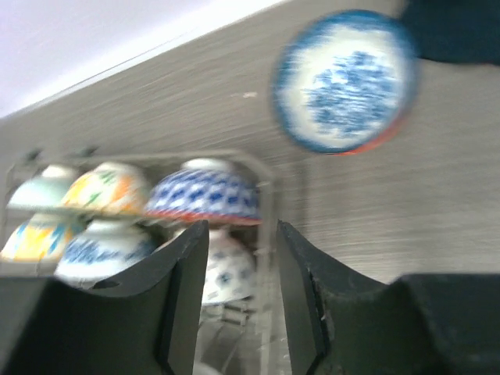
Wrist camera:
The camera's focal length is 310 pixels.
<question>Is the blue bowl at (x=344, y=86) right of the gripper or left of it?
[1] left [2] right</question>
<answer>[2]</answer>
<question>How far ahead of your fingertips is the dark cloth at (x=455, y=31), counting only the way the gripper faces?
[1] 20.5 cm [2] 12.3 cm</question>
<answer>[1]</answer>
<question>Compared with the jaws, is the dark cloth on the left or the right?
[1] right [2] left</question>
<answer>[1]</answer>
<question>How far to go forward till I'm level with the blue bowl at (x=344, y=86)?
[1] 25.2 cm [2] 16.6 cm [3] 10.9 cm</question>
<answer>[2]</answer>
